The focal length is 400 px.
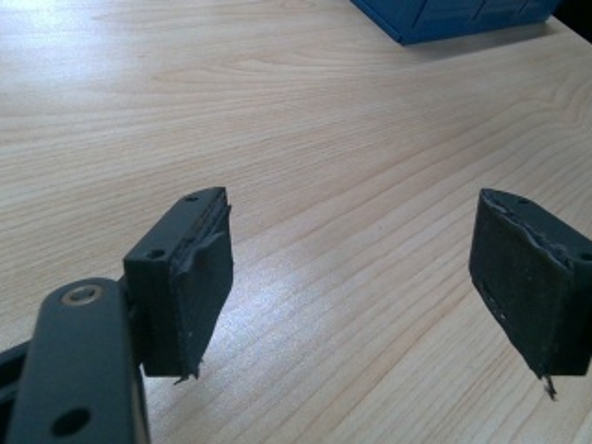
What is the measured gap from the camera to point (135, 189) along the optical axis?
16.8 centimetres

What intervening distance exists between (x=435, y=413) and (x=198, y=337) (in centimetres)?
10.2

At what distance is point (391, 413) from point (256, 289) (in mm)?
66

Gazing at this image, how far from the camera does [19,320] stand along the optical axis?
0.131 meters

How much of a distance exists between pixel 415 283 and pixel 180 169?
11.5 cm

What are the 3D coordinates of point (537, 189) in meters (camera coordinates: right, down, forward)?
(0.149, -0.020, 0.235)

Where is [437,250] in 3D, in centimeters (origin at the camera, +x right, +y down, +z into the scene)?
(6.8, 1.4, 18.8)

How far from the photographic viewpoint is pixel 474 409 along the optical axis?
14.6 centimetres

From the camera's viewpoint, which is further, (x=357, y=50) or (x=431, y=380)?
(x=357, y=50)

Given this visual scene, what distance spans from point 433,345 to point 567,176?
17.4 centimetres

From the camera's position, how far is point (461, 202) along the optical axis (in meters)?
0.212

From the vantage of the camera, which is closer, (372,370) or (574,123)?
(372,370)

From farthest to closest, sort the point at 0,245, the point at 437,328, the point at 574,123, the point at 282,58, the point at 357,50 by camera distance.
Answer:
the point at 574,123 → the point at 357,50 → the point at 282,58 → the point at 437,328 → the point at 0,245

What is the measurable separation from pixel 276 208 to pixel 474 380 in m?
0.108

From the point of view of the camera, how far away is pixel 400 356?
0.153 meters

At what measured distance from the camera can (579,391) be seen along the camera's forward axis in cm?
16.1

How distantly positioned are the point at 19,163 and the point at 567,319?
18.7 centimetres

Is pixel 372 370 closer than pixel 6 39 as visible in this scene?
Yes

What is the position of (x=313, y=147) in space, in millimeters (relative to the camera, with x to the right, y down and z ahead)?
(10, -39, 208)

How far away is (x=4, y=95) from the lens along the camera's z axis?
18.0cm

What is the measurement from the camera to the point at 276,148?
0.201 m

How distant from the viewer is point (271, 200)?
0.596ft

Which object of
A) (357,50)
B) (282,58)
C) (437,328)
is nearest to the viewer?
(437,328)
